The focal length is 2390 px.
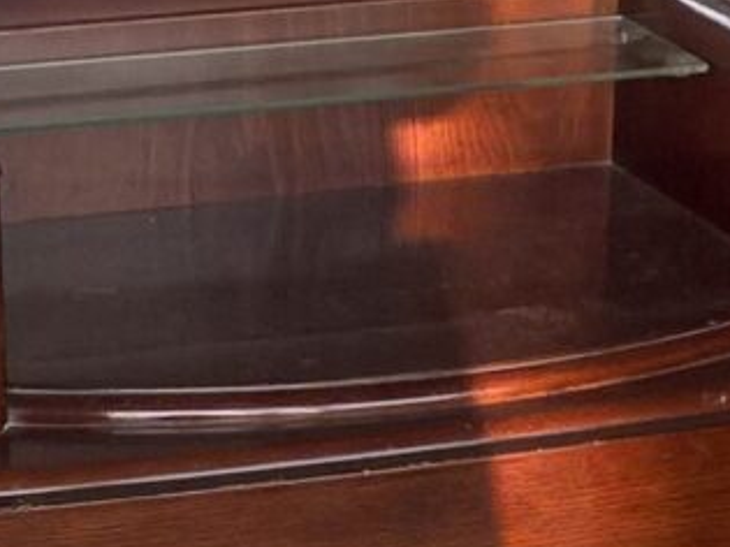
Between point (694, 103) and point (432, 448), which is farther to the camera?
point (694, 103)

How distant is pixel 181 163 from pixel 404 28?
189 millimetres

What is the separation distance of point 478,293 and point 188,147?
0.87ft

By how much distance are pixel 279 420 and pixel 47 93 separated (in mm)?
325

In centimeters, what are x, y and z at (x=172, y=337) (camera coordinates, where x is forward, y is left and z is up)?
(153, 12, -4)

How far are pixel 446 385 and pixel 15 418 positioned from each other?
0.86ft

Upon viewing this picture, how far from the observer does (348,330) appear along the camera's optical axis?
60.6 inches

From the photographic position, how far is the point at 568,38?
176cm

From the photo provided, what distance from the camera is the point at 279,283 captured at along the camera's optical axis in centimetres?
162

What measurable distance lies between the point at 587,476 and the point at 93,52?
18.3 inches

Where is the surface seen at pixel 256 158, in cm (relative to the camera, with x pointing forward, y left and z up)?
(175, 8, 8)

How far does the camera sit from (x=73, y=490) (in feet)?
4.51

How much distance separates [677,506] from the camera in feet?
4.97

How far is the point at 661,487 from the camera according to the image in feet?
4.95

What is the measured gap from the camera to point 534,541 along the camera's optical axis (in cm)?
149

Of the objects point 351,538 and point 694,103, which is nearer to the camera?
point 351,538

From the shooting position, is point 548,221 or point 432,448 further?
point 548,221

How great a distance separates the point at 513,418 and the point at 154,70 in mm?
383

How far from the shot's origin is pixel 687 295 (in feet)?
5.23

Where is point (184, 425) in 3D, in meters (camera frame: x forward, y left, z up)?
(1.42, 0.11, -0.09)

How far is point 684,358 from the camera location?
59.9 inches
